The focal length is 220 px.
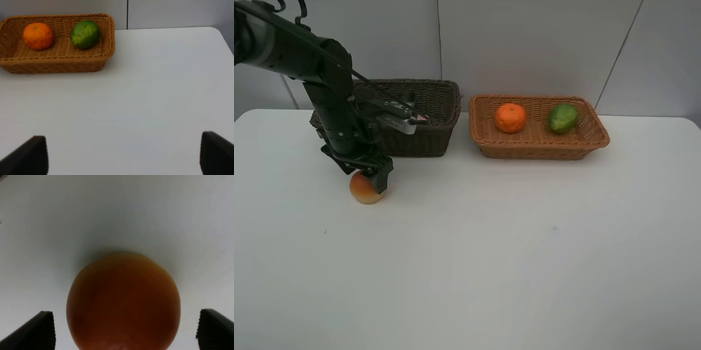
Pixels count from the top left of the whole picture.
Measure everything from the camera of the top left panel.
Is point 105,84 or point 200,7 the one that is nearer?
point 105,84

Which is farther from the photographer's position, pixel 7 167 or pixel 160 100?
pixel 160 100

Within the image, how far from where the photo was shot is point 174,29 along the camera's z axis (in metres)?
0.691

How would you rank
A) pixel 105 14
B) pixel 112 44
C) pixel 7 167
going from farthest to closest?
pixel 105 14
pixel 112 44
pixel 7 167

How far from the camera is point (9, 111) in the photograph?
470 millimetres

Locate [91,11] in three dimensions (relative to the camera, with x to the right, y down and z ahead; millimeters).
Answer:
(-71, -225, 642)

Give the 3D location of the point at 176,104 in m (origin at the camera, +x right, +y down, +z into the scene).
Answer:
(0.131, 0.034, 0.478)

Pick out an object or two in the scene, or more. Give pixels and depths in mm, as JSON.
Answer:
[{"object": "tan basket", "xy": [55, 60], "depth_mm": 482}]

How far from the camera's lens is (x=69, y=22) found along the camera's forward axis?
0.626m

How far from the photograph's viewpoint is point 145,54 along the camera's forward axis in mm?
603

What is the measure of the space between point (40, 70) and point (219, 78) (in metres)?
0.430

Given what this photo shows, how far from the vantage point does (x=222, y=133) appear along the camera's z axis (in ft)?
1.397

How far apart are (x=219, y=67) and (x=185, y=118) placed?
0.198m

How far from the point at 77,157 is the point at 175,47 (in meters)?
0.407

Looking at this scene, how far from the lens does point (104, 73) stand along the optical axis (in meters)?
0.551

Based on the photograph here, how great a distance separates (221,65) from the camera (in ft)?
1.858

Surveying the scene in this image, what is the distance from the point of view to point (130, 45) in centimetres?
63.6

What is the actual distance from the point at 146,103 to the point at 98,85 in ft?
0.398
